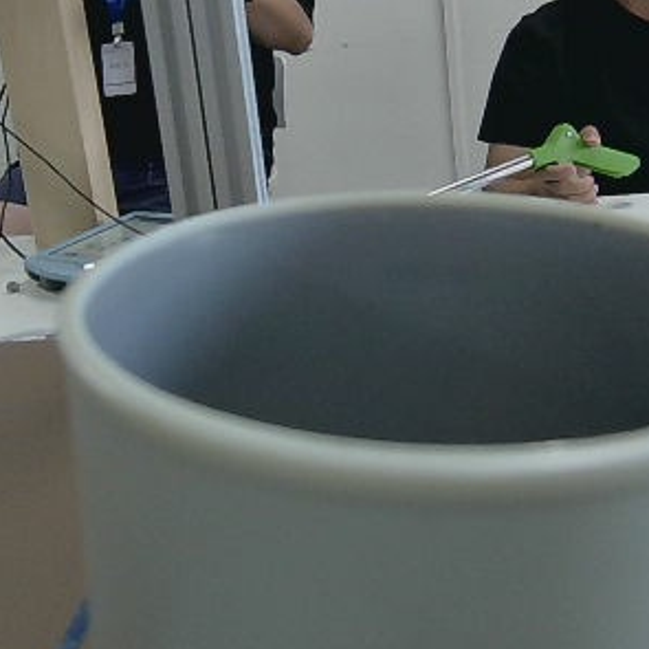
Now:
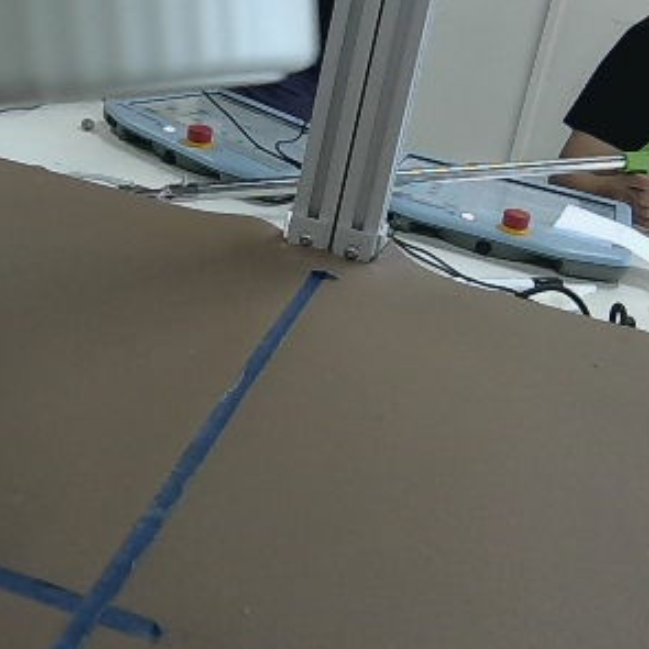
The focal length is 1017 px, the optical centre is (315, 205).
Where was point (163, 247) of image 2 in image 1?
hidden
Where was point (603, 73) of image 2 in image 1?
[499, 82]
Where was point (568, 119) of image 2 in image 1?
[481, 135]
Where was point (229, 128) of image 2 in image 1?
hidden
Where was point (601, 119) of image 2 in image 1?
[507, 127]
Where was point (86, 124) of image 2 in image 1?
[11, 286]
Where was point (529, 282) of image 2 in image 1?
hidden
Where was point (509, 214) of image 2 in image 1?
hidden
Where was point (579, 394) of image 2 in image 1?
hidden
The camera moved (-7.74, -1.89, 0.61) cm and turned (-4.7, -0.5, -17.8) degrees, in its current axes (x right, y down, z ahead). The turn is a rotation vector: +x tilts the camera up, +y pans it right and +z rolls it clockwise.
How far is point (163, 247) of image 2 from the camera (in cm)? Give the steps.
In image 1: hidden, so can't triangulate
Depth ≈ 67.5 cm
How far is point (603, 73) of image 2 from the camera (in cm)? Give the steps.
In image 1: (499, 82)
Lens distortion: small
Corrected for the turn = (499, 82) rotated by (4.7, 0.5, 17.8) degrees = (552, 62)
Disparity in x = 552 − 603 = -51 px
Pixels from centre = 552 − 315 = 237 px
Depth = (focal length × move right − pixels from centre × move ahead) / disparity = (1017 × (-7.74) − 237 × 0.61) / (-51) = (-7871.58 − 144.57) / (-51) = -8016.15 / (-51) = 157.2 cm
